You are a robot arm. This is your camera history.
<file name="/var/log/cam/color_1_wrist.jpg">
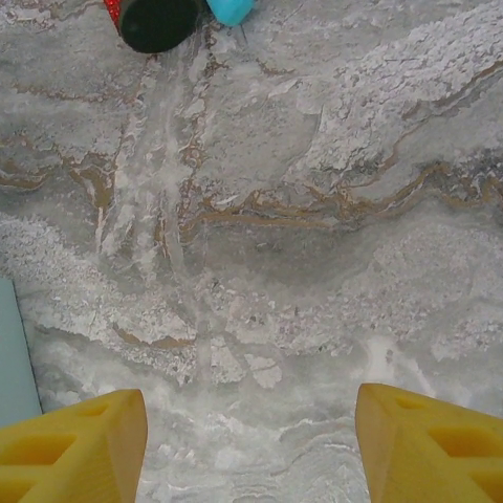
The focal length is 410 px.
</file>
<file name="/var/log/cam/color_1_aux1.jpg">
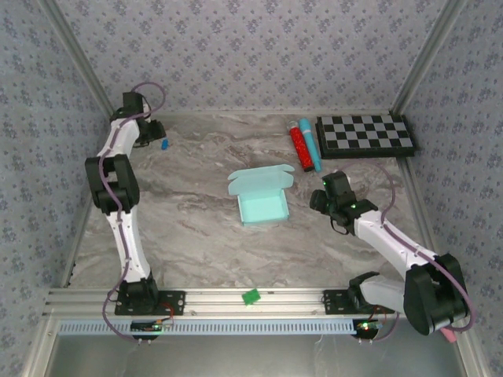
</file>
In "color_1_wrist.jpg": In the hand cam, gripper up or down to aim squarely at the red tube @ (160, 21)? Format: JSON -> {"result": "up"}
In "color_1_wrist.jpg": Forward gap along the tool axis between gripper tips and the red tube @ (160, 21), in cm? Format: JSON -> {"result_cm": 14.4}
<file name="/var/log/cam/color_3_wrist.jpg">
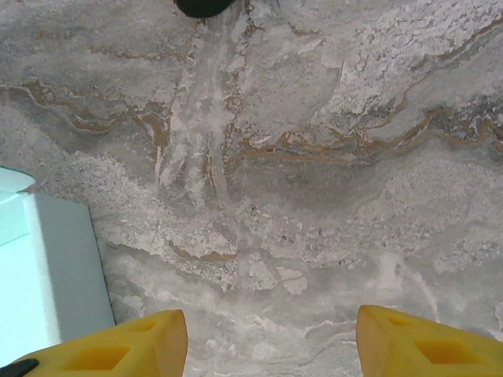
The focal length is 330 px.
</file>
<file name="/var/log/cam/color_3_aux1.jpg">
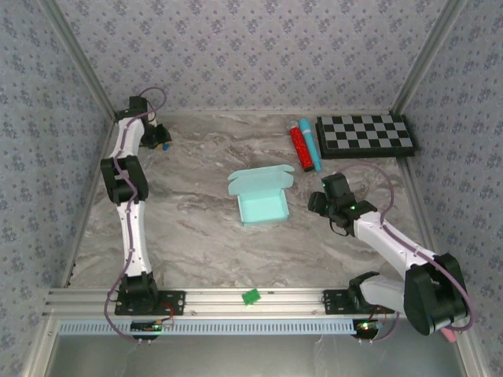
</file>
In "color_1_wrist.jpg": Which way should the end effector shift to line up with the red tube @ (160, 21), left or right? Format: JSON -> {"result": "left"}
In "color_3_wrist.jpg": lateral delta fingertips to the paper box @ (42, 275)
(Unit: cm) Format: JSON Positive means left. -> {"left_cm": 10.5}
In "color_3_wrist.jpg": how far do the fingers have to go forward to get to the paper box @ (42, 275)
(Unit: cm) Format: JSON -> {"result_cm": 5.1}
